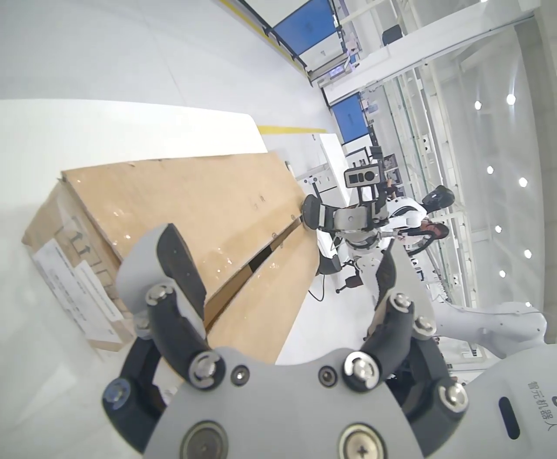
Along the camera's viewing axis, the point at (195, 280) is 0.10 meters out.
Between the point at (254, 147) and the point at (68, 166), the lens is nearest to the point at (68, 166).
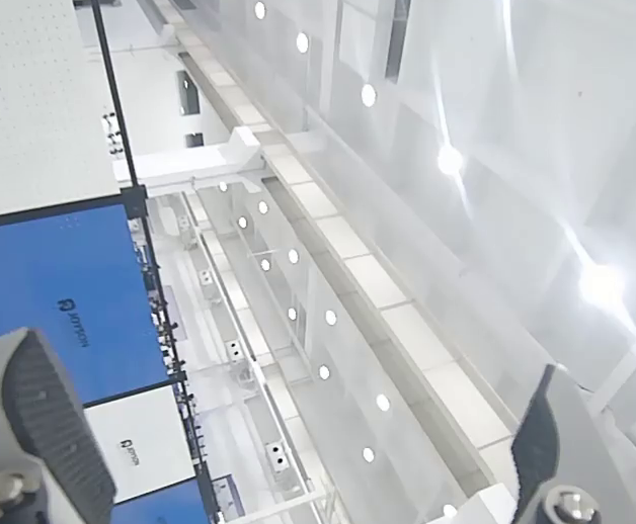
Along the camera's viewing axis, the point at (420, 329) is 6.23 meters out.
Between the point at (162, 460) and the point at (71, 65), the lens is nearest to the point at (71, 65).
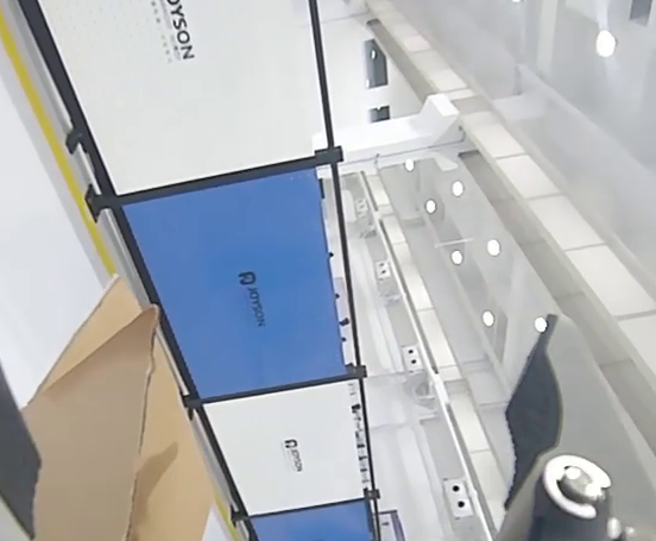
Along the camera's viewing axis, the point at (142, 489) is 0.42 meters out.
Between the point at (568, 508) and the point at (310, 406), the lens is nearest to the point at (568, 508).
